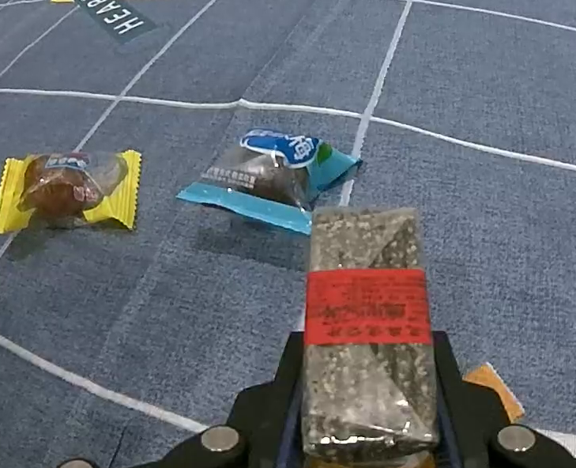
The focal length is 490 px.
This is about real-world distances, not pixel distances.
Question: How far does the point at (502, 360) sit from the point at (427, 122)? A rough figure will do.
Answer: 10 centimeters

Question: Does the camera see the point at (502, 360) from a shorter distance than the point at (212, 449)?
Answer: no

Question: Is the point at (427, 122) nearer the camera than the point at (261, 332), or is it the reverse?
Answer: the point at (261, 332)

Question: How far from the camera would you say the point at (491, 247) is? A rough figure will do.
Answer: 15 centimeters

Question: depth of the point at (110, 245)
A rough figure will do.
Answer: 17 centimeters

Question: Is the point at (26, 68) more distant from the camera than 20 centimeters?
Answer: yes

